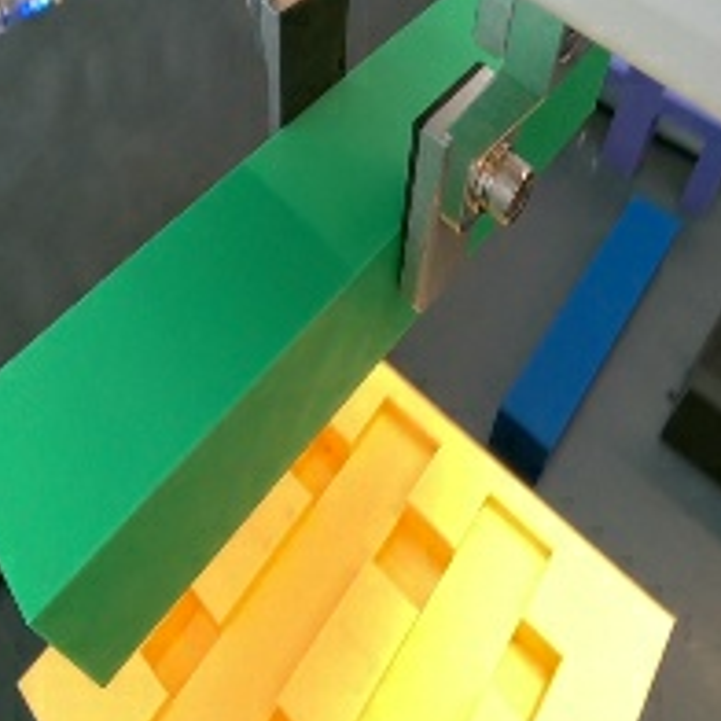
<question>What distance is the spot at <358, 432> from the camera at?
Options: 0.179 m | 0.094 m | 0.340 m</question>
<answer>0.340 m</answer>
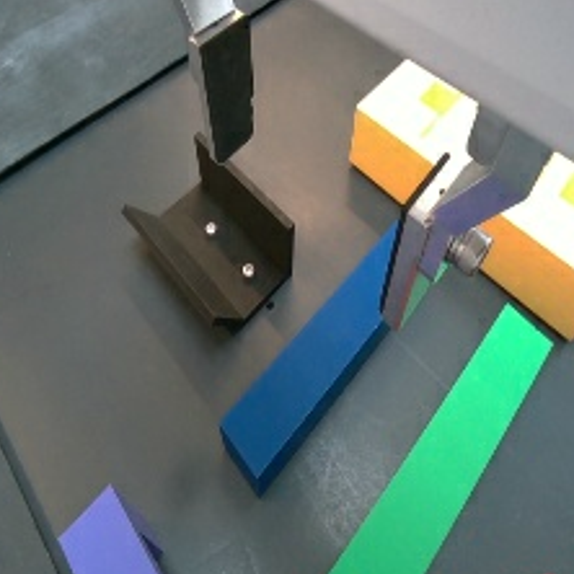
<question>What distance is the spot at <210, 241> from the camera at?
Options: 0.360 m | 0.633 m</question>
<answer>0.360 m</answer>
